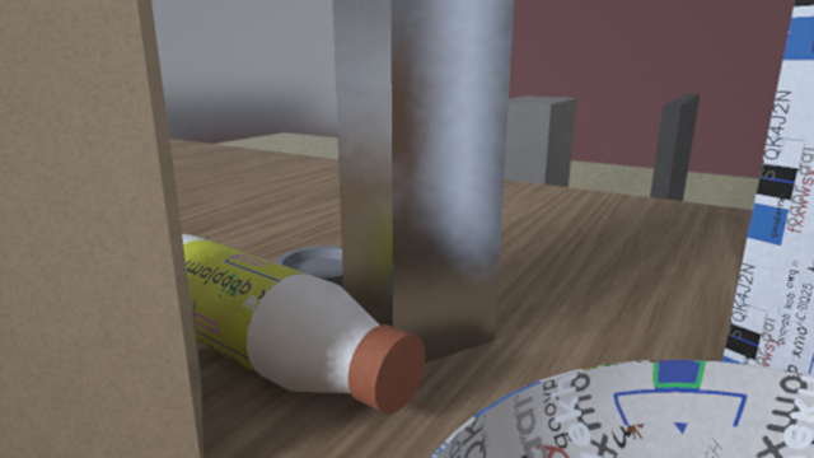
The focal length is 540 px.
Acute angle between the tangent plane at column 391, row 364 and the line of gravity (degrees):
0
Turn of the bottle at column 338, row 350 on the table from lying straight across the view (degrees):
38
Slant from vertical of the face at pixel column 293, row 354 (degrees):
11
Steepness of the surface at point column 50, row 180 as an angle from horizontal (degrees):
90
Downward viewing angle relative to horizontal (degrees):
18
